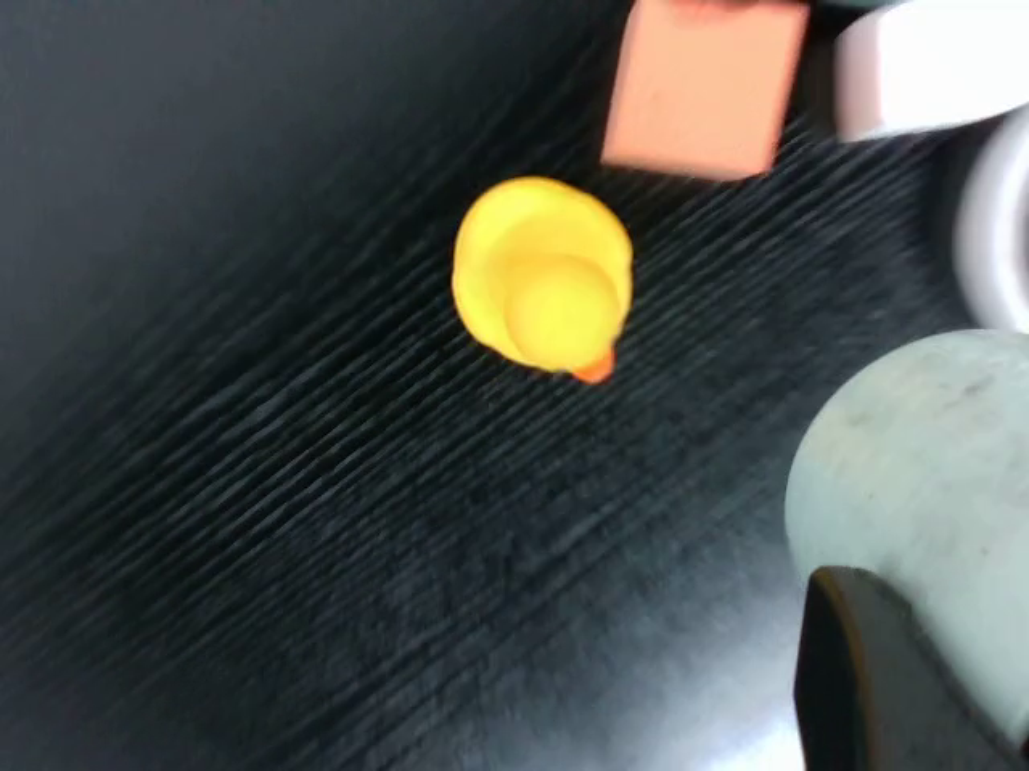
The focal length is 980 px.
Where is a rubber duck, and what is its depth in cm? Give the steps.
Pixel: (541, 249)
Edges: (455, 250), (630, 297)
Apparent size = √((630 - 455)² + (297 - 250)²) = 181 px
Physical size ≈ 5.1 cm
Depth = focal length × physical size / apparent size = 980 × 5.1 / 181 = 27.6 cm
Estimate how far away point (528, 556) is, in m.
0.292
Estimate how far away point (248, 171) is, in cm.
27.4
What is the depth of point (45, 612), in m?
0.287
